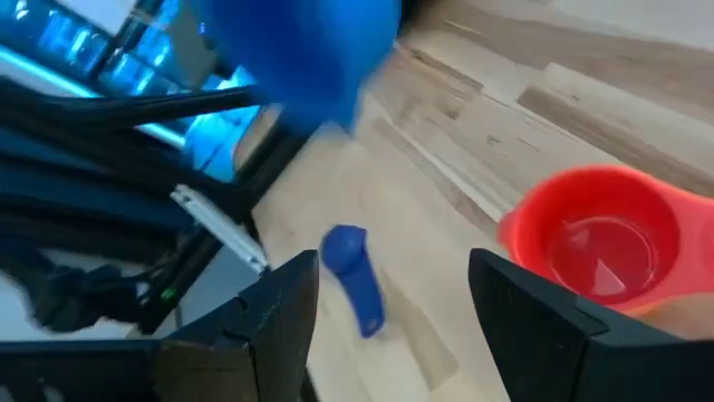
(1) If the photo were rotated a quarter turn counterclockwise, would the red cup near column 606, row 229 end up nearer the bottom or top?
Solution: top
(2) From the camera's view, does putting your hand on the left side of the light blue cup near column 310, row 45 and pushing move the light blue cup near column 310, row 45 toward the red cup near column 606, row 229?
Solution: yes
